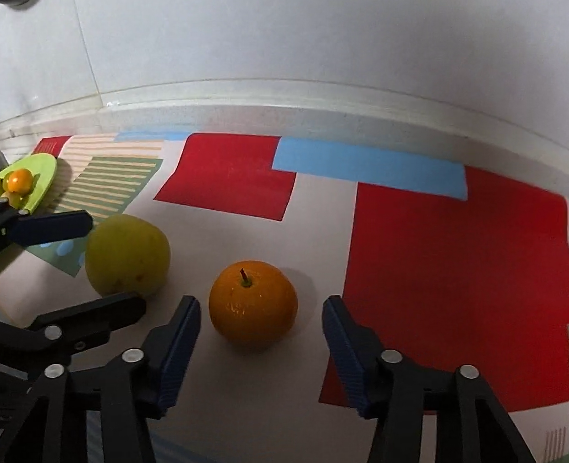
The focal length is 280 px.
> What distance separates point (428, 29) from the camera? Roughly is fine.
The distance between the camera and point (428, 29) comes out to 151 mm.
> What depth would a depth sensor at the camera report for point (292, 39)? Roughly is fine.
From the lens, point (292, 39) is about 187 mm away.
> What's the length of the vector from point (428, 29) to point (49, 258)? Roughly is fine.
Point (428, 29) and point (49, 258) are 344 mm apart.
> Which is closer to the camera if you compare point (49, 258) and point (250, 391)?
Looking at point (49, 258) and point (250, 391), the camera sits closer to point (250, 391).
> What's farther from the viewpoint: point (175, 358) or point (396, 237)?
Measured from the camera, the farther of point (175, 358) and point (396, 237) is point (396, 237).
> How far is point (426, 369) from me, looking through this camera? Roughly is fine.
Judging by eye, point (426, 369) is 73 mm from the camera.
